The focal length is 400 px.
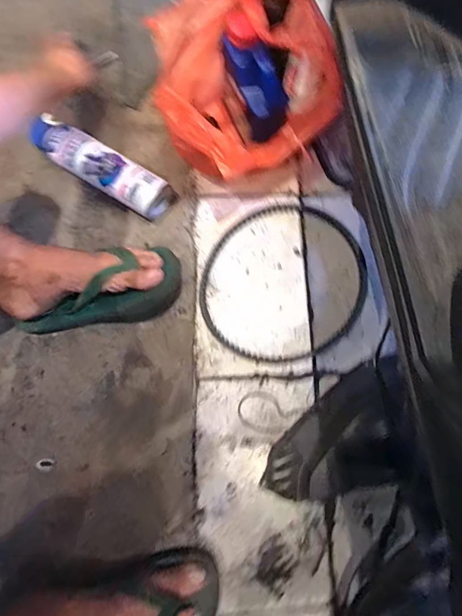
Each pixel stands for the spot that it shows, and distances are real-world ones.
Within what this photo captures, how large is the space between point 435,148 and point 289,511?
0.51 metres

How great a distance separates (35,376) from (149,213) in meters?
0.29

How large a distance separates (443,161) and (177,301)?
1.380 ft

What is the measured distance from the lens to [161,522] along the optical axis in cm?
59.8

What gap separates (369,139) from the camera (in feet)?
1.21

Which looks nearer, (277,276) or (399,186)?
(399,186)

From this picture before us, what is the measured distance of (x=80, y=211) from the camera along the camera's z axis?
0.65 meters

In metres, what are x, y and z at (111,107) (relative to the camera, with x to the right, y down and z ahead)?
(-0.209, -0.357, 0.664)

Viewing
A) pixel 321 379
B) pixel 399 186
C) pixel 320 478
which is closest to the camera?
pixel 399 186

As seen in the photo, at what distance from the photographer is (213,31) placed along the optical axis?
51.0 centimetres

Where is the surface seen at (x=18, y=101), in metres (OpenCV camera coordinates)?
(-0.216, -0.214, 0.388)

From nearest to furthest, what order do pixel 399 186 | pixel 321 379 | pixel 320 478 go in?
1. pixel 399 186
2. pixel 320 478
3. pixel 321 379

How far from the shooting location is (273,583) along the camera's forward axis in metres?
0.61

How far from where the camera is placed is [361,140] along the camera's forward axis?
0.37m

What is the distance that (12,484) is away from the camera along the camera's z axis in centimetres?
60.4

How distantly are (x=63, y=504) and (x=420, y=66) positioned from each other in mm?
707

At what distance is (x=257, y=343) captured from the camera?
2.077ft

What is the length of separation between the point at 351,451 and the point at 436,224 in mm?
335

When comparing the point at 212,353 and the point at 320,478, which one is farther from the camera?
the point at 212,353

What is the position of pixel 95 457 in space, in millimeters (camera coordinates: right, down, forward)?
(-185, 195, 611)

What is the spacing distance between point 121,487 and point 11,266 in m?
0.33

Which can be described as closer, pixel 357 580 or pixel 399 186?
pixel 399 186

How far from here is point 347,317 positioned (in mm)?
639
